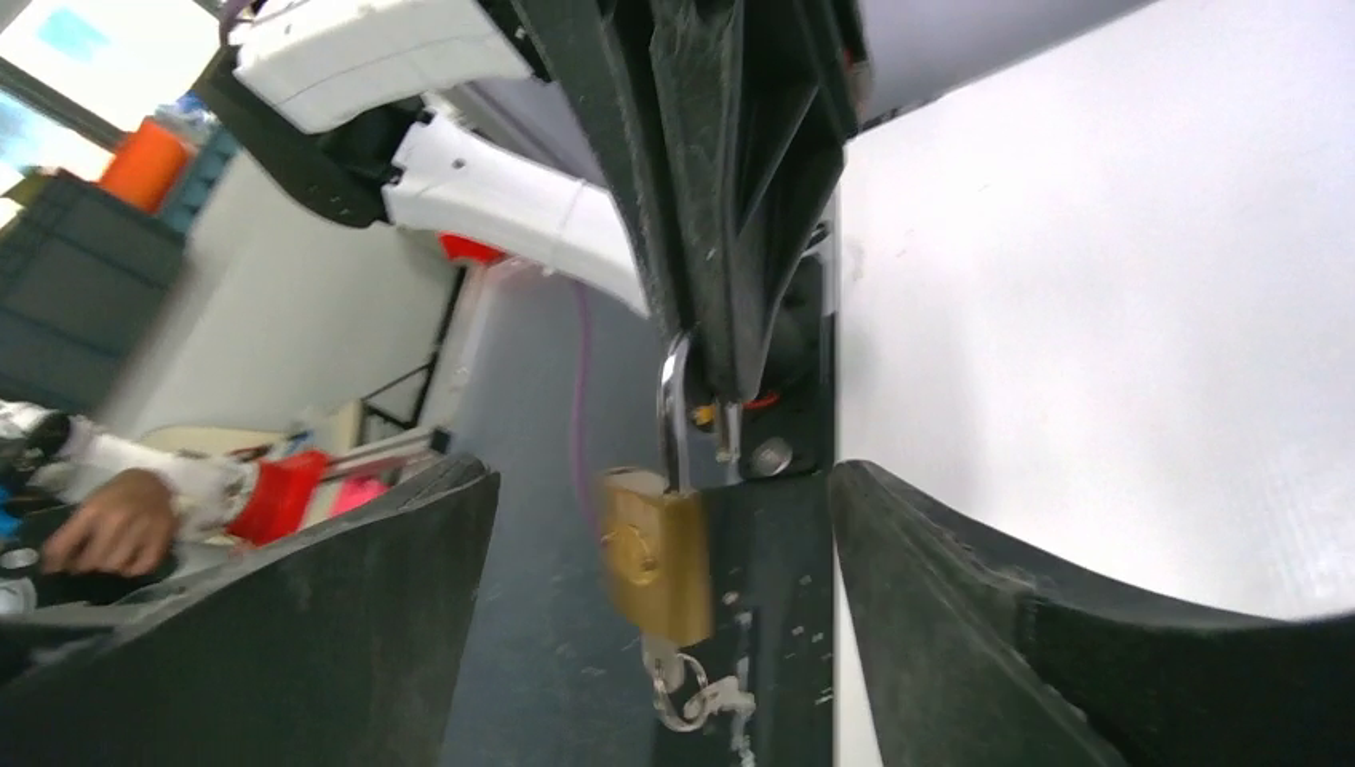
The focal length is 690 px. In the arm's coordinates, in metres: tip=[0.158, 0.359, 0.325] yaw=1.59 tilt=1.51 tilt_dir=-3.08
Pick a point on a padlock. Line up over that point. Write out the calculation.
Padlock: at (655, 550)
Going straight down, the gripper lands at: (690, 483)
Gap right in the picture ~ -0.011 m
Gap up in the picture ~ -0.014 m
Picture right, in the arm's axes = (cos(yaw), sin(yaw)) = (cos(1.59), sin(1.59)) = (-0.019, 1.000)
Picture up, in the arm's axes = (-sin(yaw), cos(yaw)) = (-1.000, -0.019)
Move = gap right * picture right + gap up * picture up = -0.011 * (-0.019, 1.000) + (-0.014) * (-1.000, -0.019) = (0.014, -0.011) m
Goal = tip + move = (0.158, 0.359) + (0.014, -0.011) = (0.172, 0.348) m
Length of the move = sqrt(0.014**2 + (-0.011)**2) = 0.018 m
Lined up before moving (within 0.02 m)? 0.018 < 0.02, so yes
